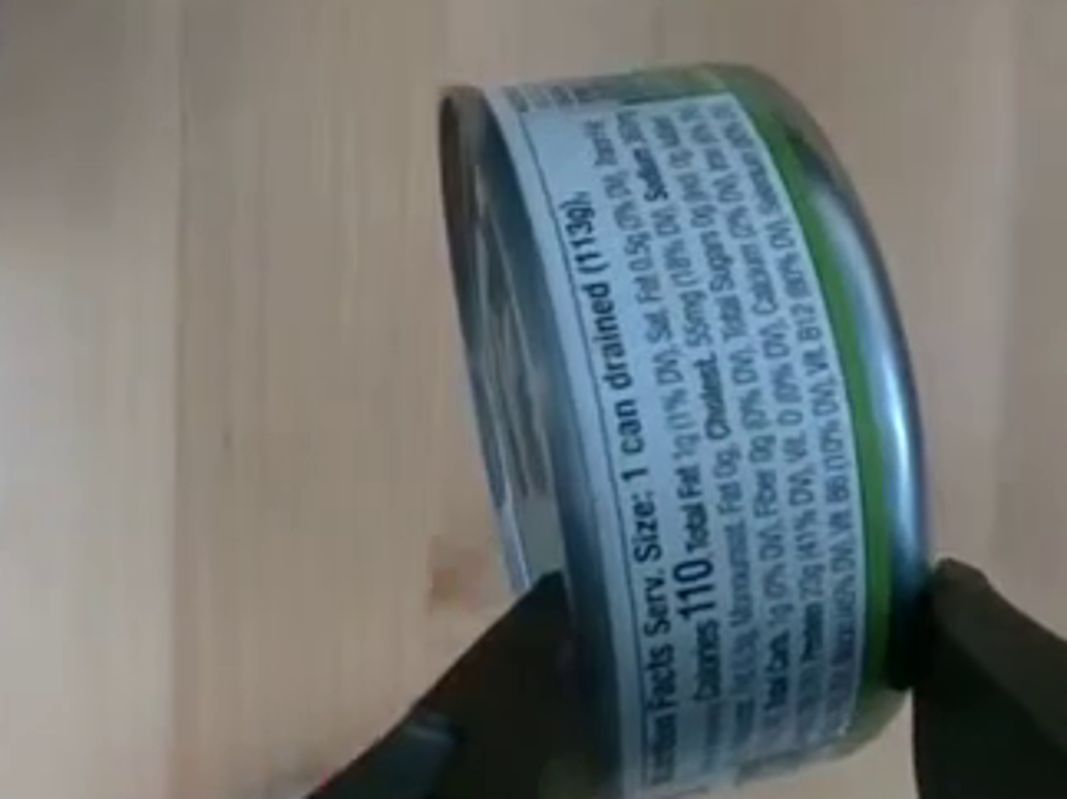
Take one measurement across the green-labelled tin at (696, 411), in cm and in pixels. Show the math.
True size ≈ 6.9 cm
Endpoints: (633, 75), (764, 773)
Size in pixels = √((764 - 633)² + (773 - 75)²) = 710 px
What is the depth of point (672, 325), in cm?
9.0
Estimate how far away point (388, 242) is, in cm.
18.8
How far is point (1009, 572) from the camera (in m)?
0.18
